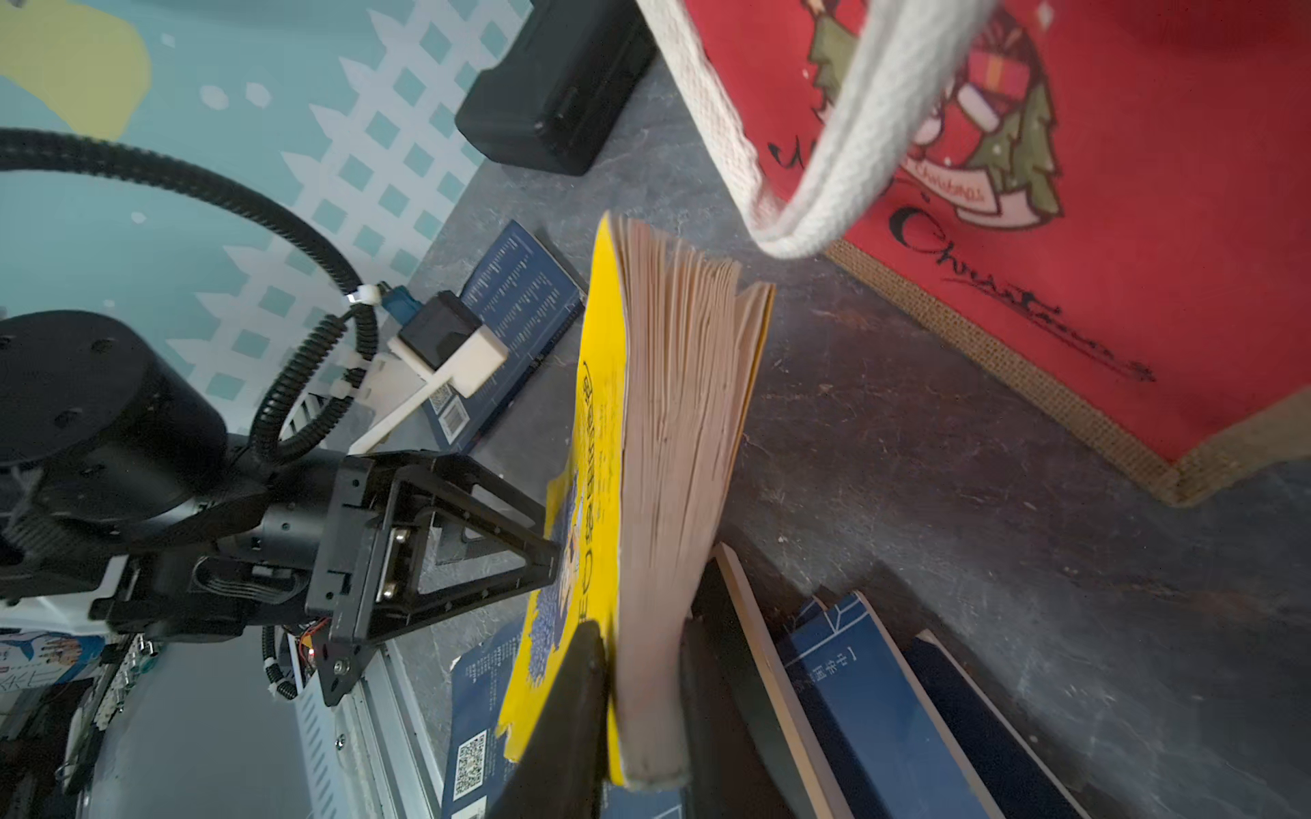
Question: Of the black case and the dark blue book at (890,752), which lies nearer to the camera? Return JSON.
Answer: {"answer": "dark blue book"}

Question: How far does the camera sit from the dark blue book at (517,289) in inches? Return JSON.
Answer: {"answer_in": 16.6}

